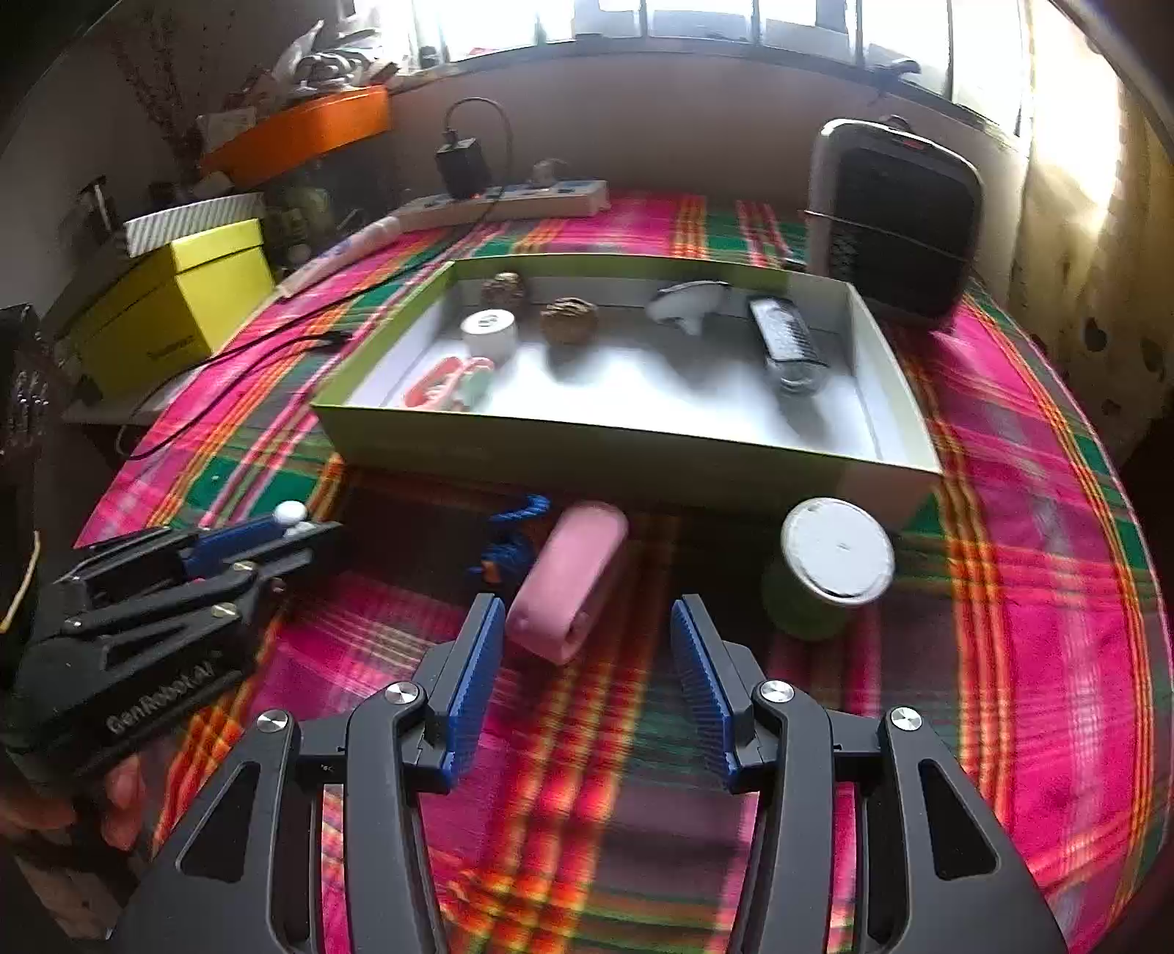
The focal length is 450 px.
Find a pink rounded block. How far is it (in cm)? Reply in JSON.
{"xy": [556, 607], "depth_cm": 11.7}
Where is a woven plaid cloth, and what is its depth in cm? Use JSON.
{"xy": [588, 829], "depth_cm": 9.6}
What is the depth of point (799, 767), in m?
0.06
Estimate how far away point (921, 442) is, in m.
0.13
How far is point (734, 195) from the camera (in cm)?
45.0
